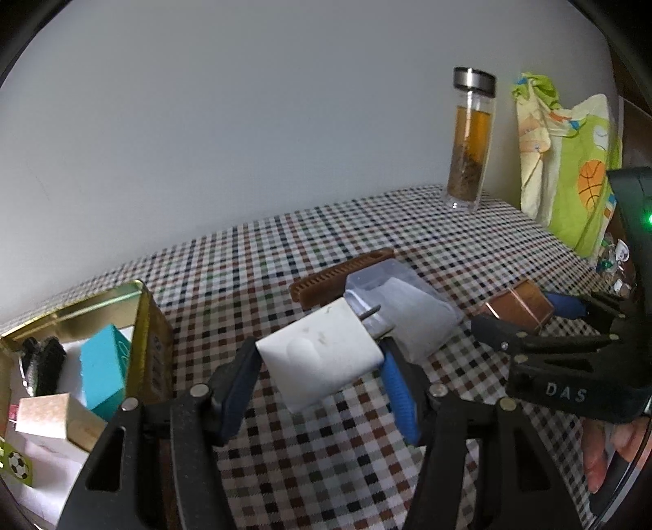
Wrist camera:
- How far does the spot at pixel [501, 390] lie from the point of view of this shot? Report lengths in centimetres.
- approximately 11.9 centimetres
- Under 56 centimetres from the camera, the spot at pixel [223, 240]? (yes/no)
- yes
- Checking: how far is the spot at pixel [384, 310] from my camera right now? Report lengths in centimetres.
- approximately 15.5 centimetres
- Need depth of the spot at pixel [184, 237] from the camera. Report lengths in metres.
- approximately 0.279 metres
